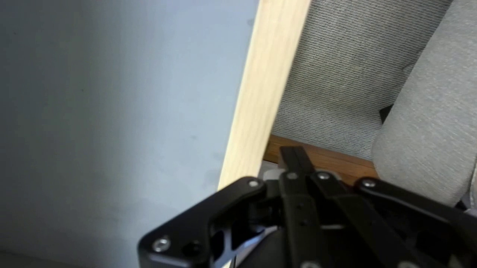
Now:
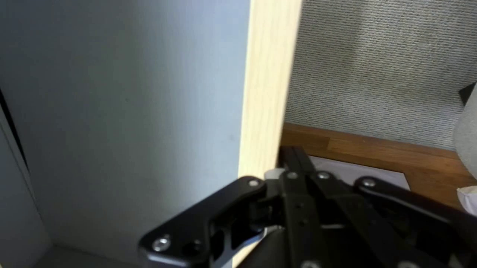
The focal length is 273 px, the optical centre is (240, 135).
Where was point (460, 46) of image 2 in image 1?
[383, 73]
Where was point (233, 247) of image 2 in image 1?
on the gripper
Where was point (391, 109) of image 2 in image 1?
[325, 121]
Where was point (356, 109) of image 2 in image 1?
[295, 117]
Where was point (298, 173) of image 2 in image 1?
on the gripper
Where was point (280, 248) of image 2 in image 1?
on the gripper
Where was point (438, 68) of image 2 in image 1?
[365, 89]
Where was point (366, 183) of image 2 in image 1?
on the gripper
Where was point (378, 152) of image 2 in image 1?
[311, 157]
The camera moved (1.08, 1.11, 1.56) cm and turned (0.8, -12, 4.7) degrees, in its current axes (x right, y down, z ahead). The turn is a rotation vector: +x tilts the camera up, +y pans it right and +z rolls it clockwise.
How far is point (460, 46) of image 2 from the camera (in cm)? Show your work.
Match in image 1: (383, 73)
Lens distortion: small
Corrected for the turn = (383, 73) rotated by (-0.8, 12, -4.7) degrees = (459, 52)
Parallax in y = 52 − 46 = 6 px, too small to triangulate
Depth by eye ≈ 77.4 cm
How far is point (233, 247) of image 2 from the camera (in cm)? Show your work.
Match in image 1: it moves with the camera, so can't triangulate
Depth by eye ≈ 11.2 cm
